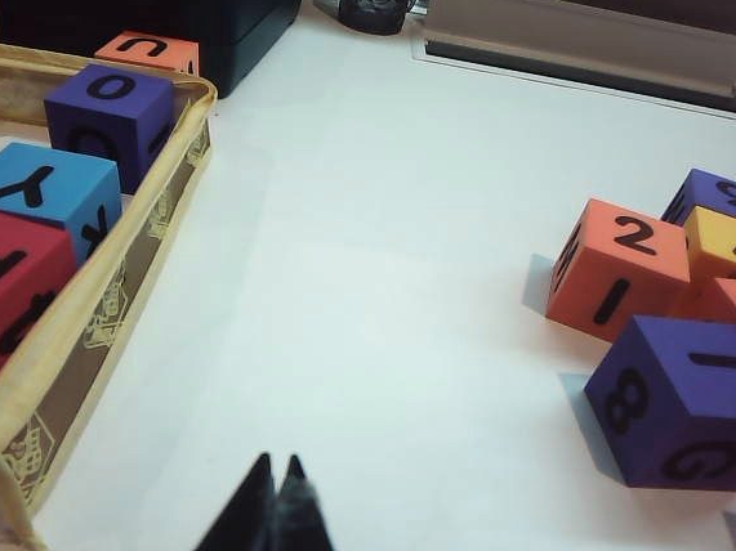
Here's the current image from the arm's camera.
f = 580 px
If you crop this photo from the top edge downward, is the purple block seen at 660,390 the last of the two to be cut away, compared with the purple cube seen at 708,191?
yes
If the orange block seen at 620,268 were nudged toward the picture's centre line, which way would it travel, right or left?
left
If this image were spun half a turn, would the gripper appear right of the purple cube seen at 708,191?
yes
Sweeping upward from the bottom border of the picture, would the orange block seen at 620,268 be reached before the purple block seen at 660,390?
no
